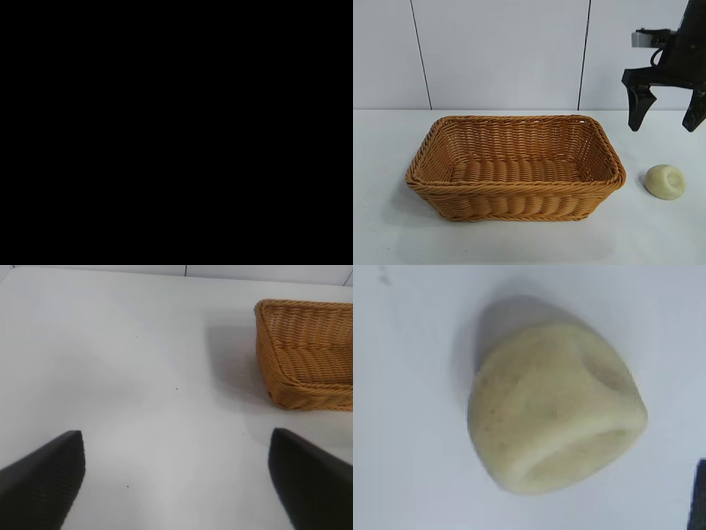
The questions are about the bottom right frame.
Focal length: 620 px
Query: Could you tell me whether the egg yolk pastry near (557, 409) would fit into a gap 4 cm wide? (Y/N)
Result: N
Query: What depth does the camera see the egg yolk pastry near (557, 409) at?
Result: From where the picture was taken, the egg yolk pastry near (557, 409) is about 199 mm away.
